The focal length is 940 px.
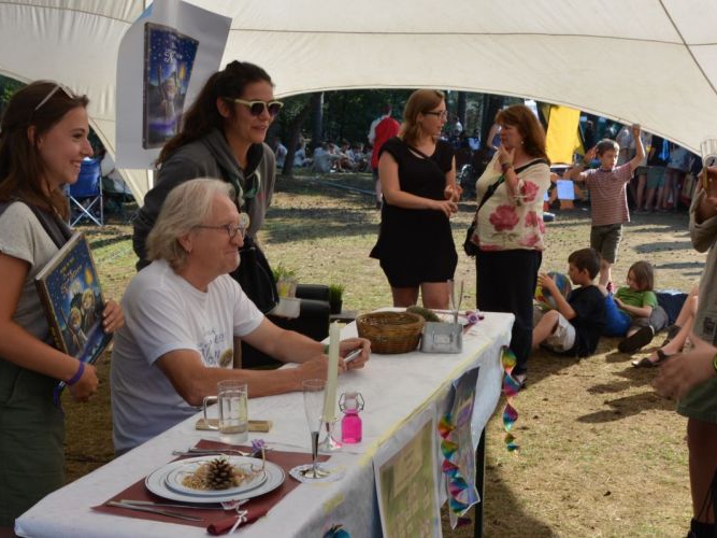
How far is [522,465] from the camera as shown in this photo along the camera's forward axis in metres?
4.66

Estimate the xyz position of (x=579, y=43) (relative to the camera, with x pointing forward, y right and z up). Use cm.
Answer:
(694, 165, 168)

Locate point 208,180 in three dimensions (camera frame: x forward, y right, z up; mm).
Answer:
(2928, -457, 271)

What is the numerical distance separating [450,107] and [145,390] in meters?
37.3

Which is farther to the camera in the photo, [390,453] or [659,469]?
[659,469]

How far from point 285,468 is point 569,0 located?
502 centimetres

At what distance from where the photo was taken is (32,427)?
2.50 metres

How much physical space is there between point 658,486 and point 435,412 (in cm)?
206

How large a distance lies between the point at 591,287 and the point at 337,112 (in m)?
31.8

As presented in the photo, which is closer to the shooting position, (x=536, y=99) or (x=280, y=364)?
(x=280, y=364)

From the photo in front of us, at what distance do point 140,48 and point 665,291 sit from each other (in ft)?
16.7

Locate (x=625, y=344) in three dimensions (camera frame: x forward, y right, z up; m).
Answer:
(6.94, 2.00, -0.57)

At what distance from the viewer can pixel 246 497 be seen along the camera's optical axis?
1.94 meters

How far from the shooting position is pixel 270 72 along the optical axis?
7.34m

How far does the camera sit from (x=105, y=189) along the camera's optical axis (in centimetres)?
1500

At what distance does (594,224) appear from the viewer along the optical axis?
27.4 feet

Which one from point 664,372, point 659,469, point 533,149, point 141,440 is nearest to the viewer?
point 664,372

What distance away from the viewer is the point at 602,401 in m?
5.79

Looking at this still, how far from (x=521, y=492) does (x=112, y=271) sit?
6592mm

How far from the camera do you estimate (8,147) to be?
100.0 inches

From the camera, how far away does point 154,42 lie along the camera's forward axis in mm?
4949

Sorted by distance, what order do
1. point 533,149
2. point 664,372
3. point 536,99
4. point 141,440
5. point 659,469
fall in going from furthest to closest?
point 536,99, point 533,149, point 659,469, point 141,440, point 664,372

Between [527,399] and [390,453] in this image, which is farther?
[527,399]
